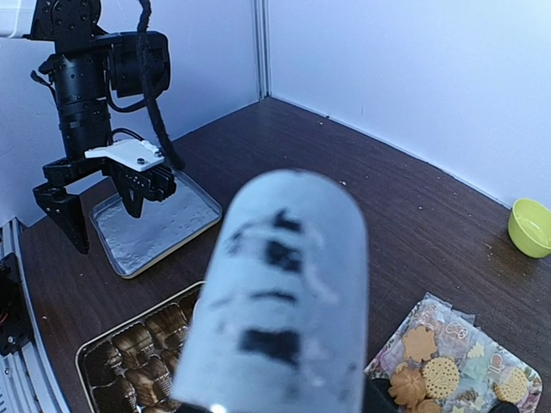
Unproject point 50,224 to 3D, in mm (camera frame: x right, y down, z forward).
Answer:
(-431, 37, 431)

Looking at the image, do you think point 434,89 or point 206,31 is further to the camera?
point 206,31

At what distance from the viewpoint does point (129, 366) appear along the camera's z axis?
9.19 inches

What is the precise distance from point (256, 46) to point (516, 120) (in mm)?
644

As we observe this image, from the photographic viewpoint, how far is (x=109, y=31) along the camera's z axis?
0.432 metres

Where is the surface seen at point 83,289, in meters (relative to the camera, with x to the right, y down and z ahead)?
(-0.281, 0.122, 0.342)

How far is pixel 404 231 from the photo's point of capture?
41.6cm

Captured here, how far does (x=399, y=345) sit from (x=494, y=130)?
16.22 inches

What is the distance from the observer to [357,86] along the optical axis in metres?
0.595

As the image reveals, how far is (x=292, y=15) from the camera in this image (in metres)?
0.601

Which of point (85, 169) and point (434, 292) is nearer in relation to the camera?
point (85, 169)

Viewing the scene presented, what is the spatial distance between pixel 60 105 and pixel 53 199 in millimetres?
91

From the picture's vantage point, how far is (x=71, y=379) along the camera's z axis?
9.70 inches

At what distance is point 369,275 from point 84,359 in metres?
0.355

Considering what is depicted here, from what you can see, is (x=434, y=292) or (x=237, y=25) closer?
(x=434, y=292)

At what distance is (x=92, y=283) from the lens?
0.349 m

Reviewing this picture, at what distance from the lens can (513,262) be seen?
356 mm
